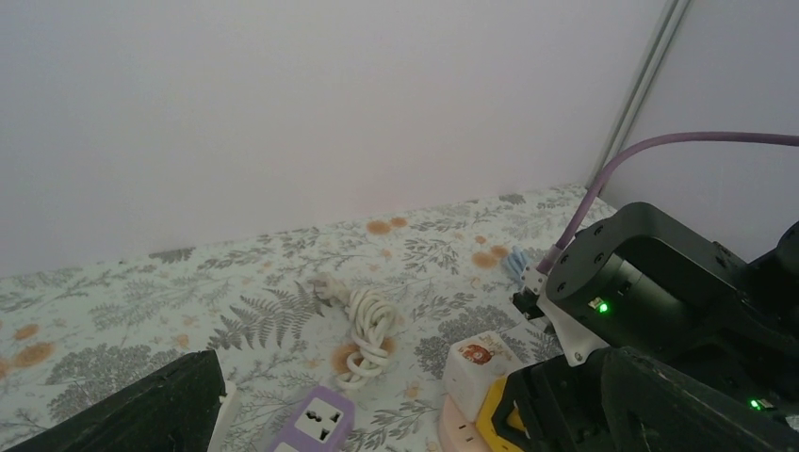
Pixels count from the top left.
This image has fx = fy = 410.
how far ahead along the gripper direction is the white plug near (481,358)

approximately 21.7 centimeters

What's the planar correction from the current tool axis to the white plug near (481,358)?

right 6.9 centimeters / down 19.8 centimeters

